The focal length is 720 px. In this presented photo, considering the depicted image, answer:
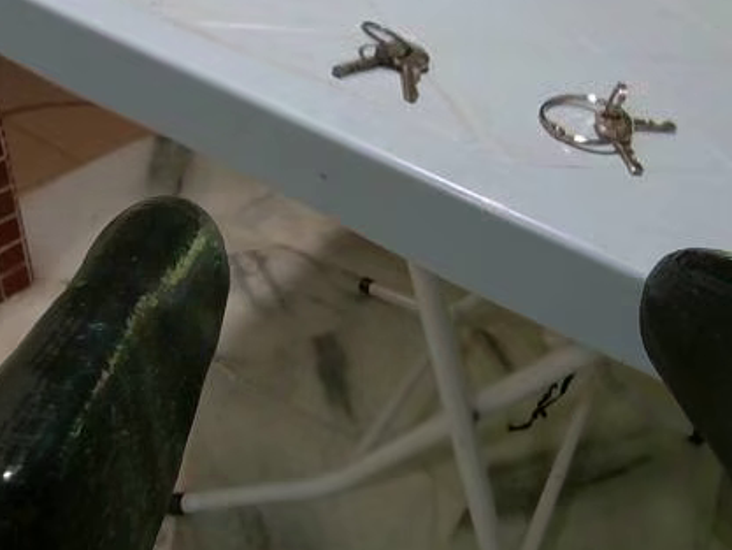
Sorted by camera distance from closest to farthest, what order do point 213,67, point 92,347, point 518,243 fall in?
point 92,347 → point 518,243 → point 213,67

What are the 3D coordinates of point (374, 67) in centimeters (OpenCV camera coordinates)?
(0.4, -9.5, 31.9)

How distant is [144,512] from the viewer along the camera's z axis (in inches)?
2.99

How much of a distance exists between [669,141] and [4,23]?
31.7cm

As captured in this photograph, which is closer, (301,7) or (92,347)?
(92,347)

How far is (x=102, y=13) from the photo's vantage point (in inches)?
12.58

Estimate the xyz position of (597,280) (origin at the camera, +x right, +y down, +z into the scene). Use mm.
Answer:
(81, 2, 247)

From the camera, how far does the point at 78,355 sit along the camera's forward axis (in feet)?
0.22

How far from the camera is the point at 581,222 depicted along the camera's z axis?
0.26m

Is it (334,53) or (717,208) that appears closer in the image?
(717,208)

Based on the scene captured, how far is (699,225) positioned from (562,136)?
0.221ft

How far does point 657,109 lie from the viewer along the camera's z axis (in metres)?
0.33

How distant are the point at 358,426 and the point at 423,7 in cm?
70.2

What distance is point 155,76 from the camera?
0.31 m

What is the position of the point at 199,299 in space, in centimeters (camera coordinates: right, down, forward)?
(-2.1, 0.3, 9.1)

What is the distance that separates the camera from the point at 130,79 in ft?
1.03

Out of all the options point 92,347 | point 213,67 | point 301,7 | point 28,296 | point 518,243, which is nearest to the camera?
point 92,347

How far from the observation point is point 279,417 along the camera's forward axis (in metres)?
0.98

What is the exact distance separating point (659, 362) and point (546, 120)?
0.718ft

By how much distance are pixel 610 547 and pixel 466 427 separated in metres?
0.42

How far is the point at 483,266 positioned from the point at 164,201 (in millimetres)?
186

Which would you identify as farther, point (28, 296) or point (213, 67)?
point (28, 296)

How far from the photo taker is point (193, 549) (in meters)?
0.88
